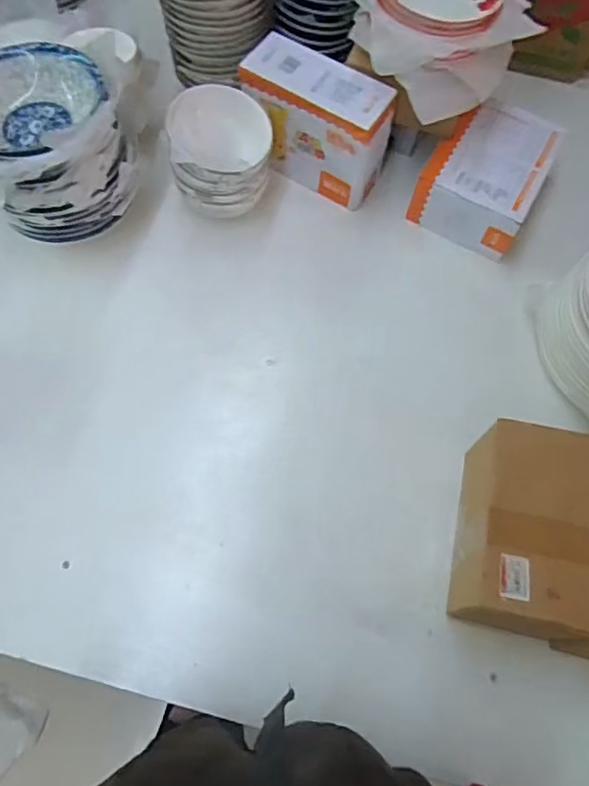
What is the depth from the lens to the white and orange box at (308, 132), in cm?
93.5
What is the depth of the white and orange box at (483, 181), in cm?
96.9
